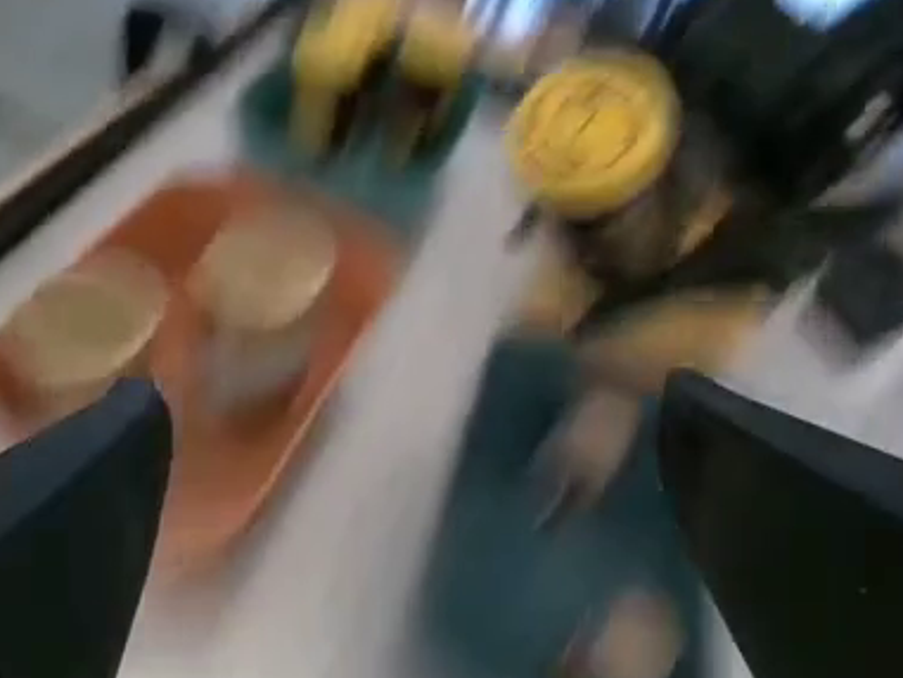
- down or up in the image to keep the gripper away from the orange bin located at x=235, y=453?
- Up.
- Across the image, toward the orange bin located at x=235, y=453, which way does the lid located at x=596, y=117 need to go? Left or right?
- Left.
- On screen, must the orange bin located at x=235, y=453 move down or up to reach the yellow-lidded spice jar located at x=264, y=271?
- Up.
